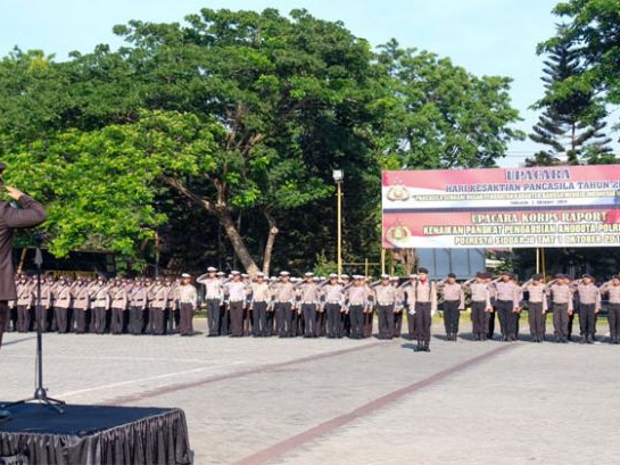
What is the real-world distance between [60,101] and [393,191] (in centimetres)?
1416

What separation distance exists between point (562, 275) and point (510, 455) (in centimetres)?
1635

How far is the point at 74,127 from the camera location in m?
37.8

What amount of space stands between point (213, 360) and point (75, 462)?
39.1ft

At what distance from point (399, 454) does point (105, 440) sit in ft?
9.25

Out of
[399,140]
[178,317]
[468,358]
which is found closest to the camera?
[468,358]

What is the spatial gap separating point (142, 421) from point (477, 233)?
2323 centimetres

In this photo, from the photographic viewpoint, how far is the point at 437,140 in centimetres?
5256

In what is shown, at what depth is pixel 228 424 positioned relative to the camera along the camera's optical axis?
9790 millimetres

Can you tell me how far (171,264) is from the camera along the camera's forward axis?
46.0 meters

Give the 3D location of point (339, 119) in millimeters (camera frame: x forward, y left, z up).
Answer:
(40168, -1204, 4586)

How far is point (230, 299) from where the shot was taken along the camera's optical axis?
26.2 metres

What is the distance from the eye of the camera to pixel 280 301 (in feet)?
85.8

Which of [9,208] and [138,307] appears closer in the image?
[9,208]

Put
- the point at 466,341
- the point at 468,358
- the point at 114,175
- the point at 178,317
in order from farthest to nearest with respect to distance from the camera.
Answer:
the point at 114,175 > the point at 178,317 > the point at 466,341 > the point at 468,358

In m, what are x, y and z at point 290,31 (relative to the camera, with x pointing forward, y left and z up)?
(37.74, 0.74, 7.71)

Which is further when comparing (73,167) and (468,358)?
(73,167)

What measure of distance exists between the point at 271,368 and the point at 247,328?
1068 centimetres

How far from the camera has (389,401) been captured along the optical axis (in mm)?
11641

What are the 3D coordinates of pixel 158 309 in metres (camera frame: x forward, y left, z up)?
(27.28, 4.19, -2.14)

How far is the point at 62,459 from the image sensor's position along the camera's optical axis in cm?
618

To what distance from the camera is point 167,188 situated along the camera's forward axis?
4170 centimetres
